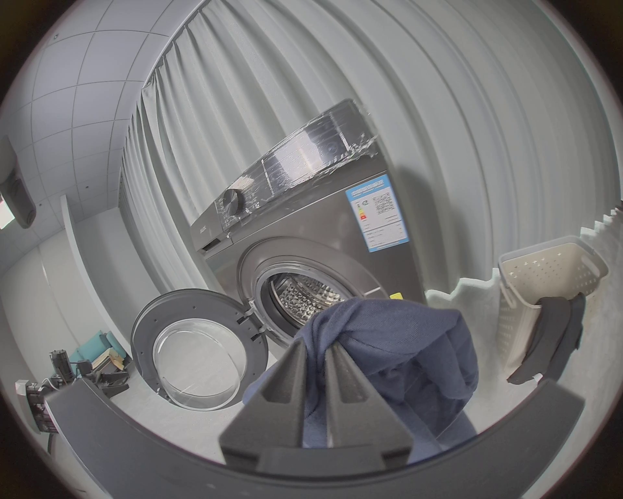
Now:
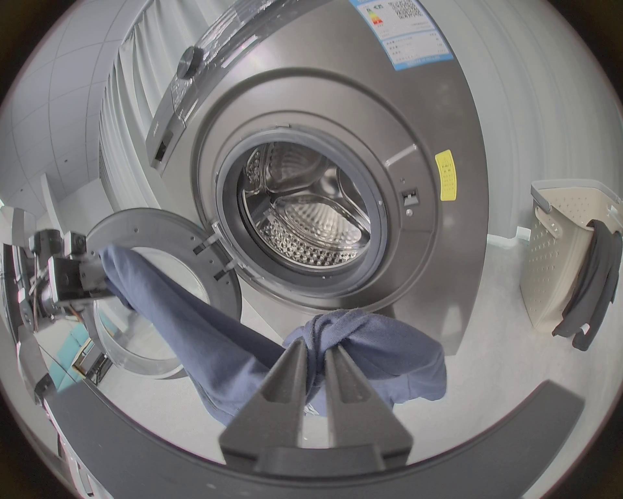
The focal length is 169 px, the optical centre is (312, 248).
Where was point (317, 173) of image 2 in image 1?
hidden
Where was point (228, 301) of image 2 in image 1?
[260, 355]
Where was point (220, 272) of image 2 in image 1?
[255, 335]
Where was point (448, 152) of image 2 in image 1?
[399, 293]
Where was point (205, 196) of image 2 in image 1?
[245, 285]
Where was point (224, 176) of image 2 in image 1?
[263, 280]
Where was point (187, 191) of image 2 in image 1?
[230, 278]
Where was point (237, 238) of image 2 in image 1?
[268, 313]
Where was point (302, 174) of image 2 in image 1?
hidden
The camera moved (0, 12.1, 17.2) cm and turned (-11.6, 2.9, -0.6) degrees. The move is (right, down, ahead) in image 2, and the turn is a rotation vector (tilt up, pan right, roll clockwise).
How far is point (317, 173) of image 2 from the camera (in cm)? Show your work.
Same point in image 1: hidden, so can't triangulate
Depth ≈ 48.8 cm
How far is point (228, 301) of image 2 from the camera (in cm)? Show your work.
Same point in image 1: (260, 355)
Lens distortion: too large to triangulate
Depth ≈ 37.9 cm
